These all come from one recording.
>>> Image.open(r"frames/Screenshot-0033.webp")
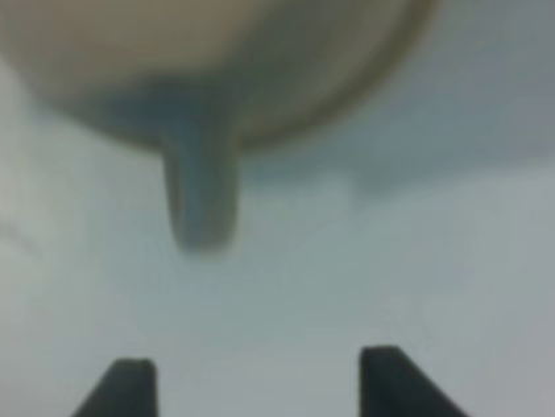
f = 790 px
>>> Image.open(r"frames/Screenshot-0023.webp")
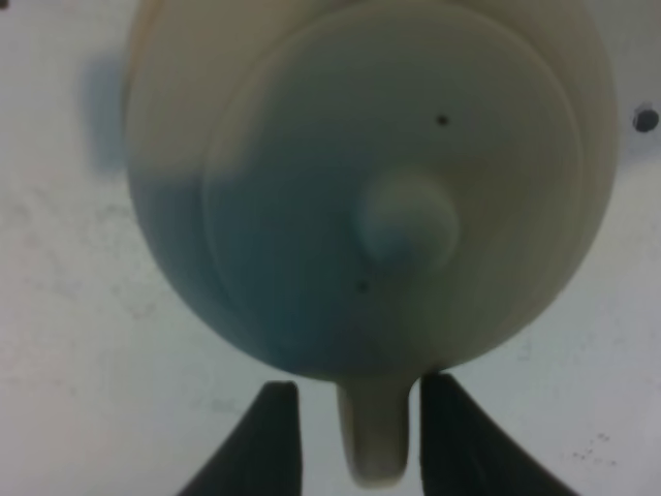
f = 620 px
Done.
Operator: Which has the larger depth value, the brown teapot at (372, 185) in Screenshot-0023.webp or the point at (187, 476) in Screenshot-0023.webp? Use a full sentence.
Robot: Out of the brown teapot at (372, 185) in Screenshot-0023.webp and the point at (187, 476) in Screenshot-0023.webp, the one further from the camera is the point at (187, 476) in Screenshot-0023.webp.
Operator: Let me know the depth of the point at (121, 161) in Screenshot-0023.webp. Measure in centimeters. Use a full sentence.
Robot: The z-distance from the camera to the point at (121, 161) in Screenshot-0023.webp is 17.0 cm.
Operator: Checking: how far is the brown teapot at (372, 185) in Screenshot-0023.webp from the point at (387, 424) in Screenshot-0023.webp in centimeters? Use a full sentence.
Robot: distance from the brown teapot at (372, 185) in Screenshot-0023.webp to the point at (387, 424) in Screenshot-0023.webp is roughly 4.7 cm
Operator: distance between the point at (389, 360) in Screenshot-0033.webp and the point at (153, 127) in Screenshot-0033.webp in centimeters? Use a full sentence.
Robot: A straight line from the point at (389, 360) in Screenshot-0033.webp to the point at (153, 127) in Screenshot-0033.webp would be 11.5 cm long.
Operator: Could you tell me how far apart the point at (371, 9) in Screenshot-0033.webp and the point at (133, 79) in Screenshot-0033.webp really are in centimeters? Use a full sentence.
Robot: Between the point at (371, 9) in Screenshot-0033.webp and the point at (133, 79) in Screenshot-0033.webp, the distance is 6.3 cm.
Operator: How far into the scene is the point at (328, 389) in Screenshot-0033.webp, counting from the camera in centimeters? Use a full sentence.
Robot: The camera is separated from the point at (328, 389) in Screenshot-0033.webp by 23.5 cm.
